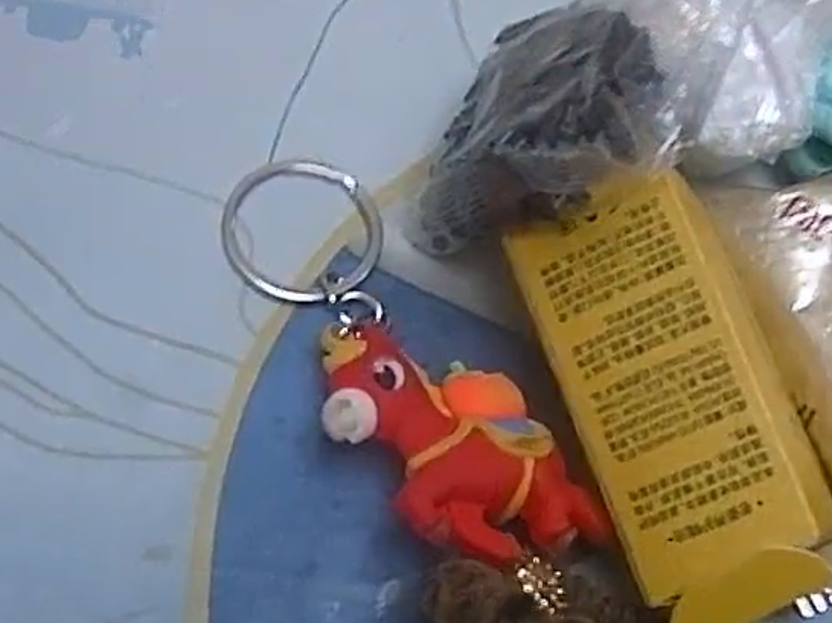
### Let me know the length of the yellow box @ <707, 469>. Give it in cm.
7.3

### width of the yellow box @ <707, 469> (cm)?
3.4

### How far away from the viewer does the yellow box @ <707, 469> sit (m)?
0.178

